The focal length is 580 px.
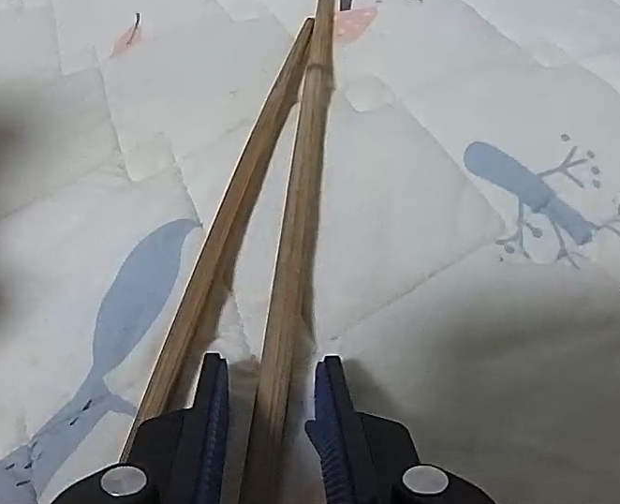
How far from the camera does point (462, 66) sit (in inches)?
7.82

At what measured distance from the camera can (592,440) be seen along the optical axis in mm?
115

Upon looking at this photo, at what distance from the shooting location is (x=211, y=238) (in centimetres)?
15.3

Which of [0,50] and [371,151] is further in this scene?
[0,50]

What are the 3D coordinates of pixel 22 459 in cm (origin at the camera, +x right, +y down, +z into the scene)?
(-6.8, 5.1, 12.0)

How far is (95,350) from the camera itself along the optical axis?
13.7 centimetres

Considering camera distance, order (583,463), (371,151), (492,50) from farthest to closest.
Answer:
(492,50)
(371,151)
(583,463)

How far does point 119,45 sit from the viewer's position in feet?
0.74

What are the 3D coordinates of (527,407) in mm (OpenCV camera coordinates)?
(50, 36, 122)

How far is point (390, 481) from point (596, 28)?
216 millimetres

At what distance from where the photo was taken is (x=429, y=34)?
0.21 metres

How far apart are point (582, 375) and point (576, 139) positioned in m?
0.08

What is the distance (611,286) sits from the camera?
0.458ft

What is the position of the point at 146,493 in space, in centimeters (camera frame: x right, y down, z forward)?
(-2.3, 3.5, 7.5)

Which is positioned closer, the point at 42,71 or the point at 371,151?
the point at 371,151

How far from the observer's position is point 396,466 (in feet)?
0.28

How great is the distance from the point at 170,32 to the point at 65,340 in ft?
0.48

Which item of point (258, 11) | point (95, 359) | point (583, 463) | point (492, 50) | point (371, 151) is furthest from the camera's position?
point (258, 11)

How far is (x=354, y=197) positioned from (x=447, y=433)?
0.07m

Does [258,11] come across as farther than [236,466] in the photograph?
Yes

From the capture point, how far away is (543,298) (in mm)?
139

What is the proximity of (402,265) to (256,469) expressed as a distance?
0.06m

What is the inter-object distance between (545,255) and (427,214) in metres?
0.04
